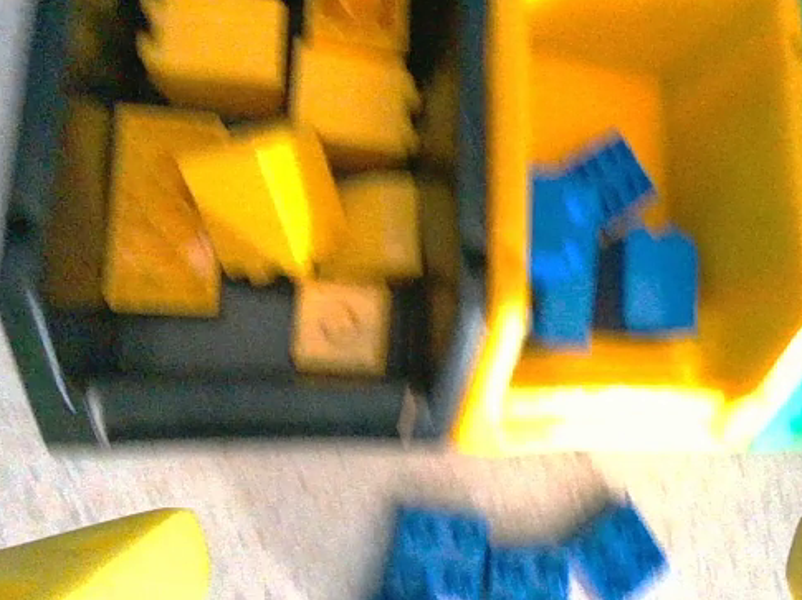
- Would cropping away the left half of this picture keep the yellow lego @ (212, 52) in view?
= no
- Is the yellow lego @ (212, 52) neither right of the centre nor in the exact middle of the photo?
= yes
- Relative to the gripper, which way, left or right in the camera view, is the yellow brick @ (341, 333)'s sideways misalignment?
= left
- If a robot wrongly reported which side of the yellow brick @ (341, 333) the blue brick @ (615, 556) is on, what did it report, left or right?
= left
